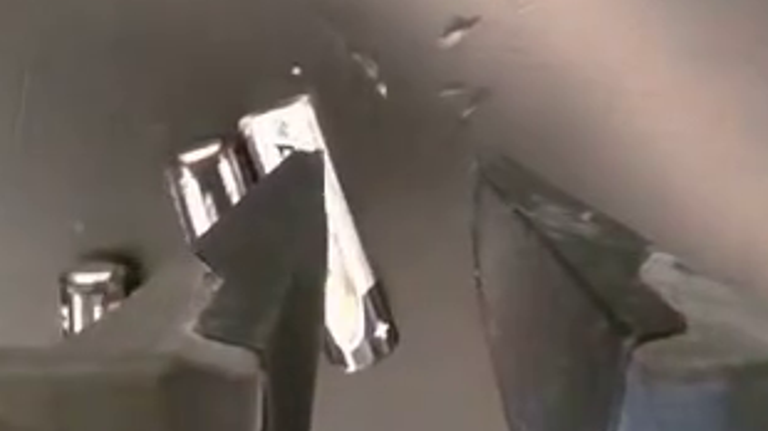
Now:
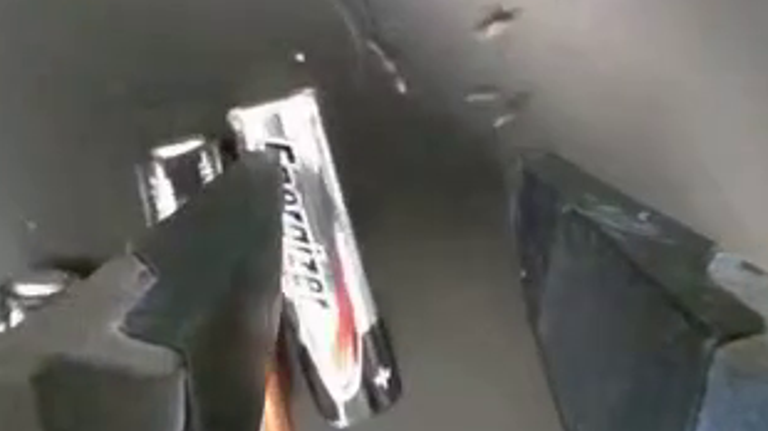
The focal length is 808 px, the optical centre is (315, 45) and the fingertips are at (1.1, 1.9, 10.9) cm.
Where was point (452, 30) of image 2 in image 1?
[421, 39]
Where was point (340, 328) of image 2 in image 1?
[343, 288]
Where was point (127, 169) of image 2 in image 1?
[157, 173]
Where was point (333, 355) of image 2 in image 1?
[339, 312]
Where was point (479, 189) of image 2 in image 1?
[452, 170]
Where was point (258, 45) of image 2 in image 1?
[260, 62]
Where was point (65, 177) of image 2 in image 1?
[104, 184]
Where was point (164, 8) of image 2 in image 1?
[178, 37]
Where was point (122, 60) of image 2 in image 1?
[145, 83]
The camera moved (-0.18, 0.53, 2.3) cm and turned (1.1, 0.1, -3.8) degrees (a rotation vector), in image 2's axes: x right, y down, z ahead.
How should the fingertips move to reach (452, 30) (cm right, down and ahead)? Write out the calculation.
Same point in image 1: (421, 39)
Lens distortion: small
With the camera's turn undone = (421, 39) rotated by (-1.1, -0.1, 3.8) degrees = (419, 61)
Parallax in x = 419 − 452 = -33 px
Pixels from centre = 419 − 315 = 104 px
Depth = (focal length × move right − pixels from centre × move ahead) ÷ parallax = (808 × (-0.18) − 104 × 2.3) ÷ (-33) = (-145.44 − 239.2) ÷ (-33) = -384.64 ÷ (-33) = 11.7 cm
Right of the camera = (x − centre x) × depth ÷ focal length = (452 − 315) × 11.7 ÷ 808 = 2.0 cm
Down from the camera = (y − centre y) × depth ÷ focal length = (30 − 45) × 11.7 ÷ 808 = -0.2 cm
Offset = (right, down, depth) − fingertips = (2.0, -0.2, 11.7) − (1.1, 1.9, 10.9) = (0.9, -2.1, 0.8) cm
Between the fingers? maybe
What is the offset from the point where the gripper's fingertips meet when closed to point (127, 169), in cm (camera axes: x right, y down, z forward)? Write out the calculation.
Same point in image 1: (157, 173)
Lens distortion: small
With the camera's turn undone = (157, 173) rotated by (-1.1, -0.1, 3.8) degrees = (146, 178)
Parallax in x = 146 − 127 = 19 px
Pixels from centre = 146 − 315 = -169 px
Depth = (focal length × move right − pixels from centre × move ahead) ÷ parallax = (808 × (-0.18) − (-169) × 2.3) ÷ 19 = (-145.44 − (-388.7)) ÷ 19 = 243.26 ÷ 19 = 12.8 cm
Right of the camera = (x − centre x) × depth ÷ focal length = (127 − 315) × 12.8 ÷ 808 = -3.0 cm
Down from the camera = (y − centre y) × depth ÷ focal length = (169 − 45) × 12.8 ÷ 808 = 2.0 cm
Offset = (right, down, depth) − fingertips = (-3.0, 2.0, 12.8) − (1.1, 1.9, 10.9) = (-4.1, 0.1, 1.9) cm
Between the fingers? no
